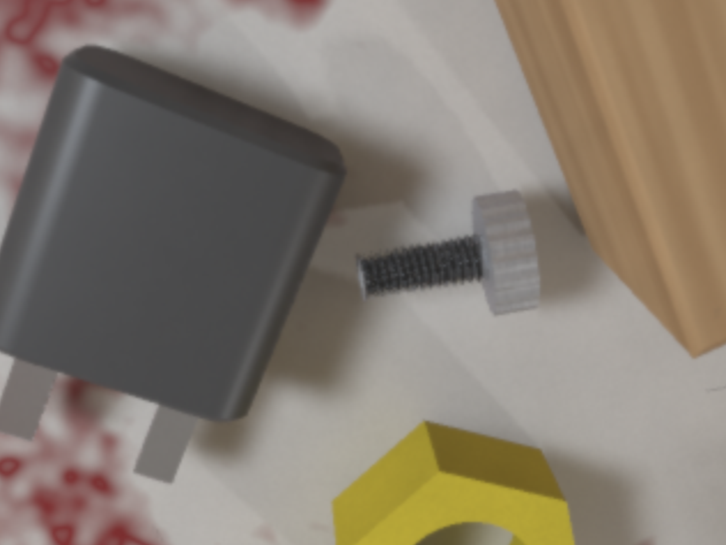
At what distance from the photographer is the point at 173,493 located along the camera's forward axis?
20.4 centimetres

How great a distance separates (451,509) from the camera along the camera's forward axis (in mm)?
186

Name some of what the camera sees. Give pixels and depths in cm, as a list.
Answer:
- bolt (467, 258): 18.1 cm
- plug (155, 249): 16.7 cm

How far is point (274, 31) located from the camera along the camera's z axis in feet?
0.599

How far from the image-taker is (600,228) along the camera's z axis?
0.176m
